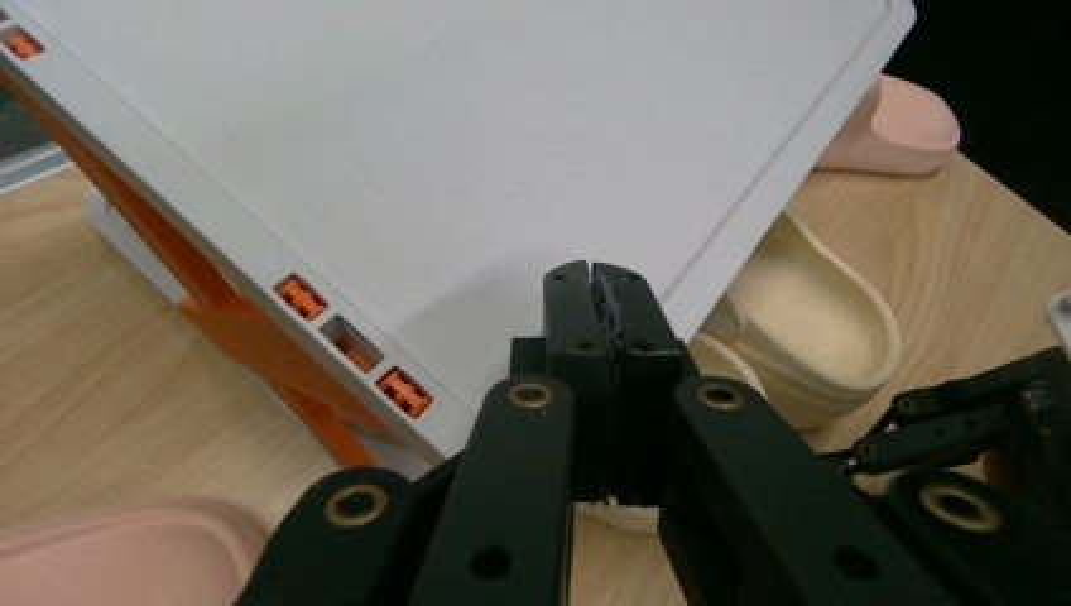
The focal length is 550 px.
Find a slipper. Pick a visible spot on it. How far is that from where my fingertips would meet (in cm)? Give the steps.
Where the fingertips would meet: pixel (582, 339), depth ≈ 11.4 cm
Slipper: pixel (897, 137), depth ≈ 40.4 cm
Ahead = object depth - fingertip depth = 40.4 - 11.4 = 29.0 cm
Right of the fingertips ≈ 25.9 cm
Down from the fingertips ≈ -13.1 cm
Total distance = sqrt(ahead^2 + right^2 + down^2) = sqrt(29.0^2 + 25.9^2 + (-13.1)^2) = 41.0 cm
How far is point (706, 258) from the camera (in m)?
0.128
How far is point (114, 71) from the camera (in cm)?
11.7
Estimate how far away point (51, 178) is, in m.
0.282
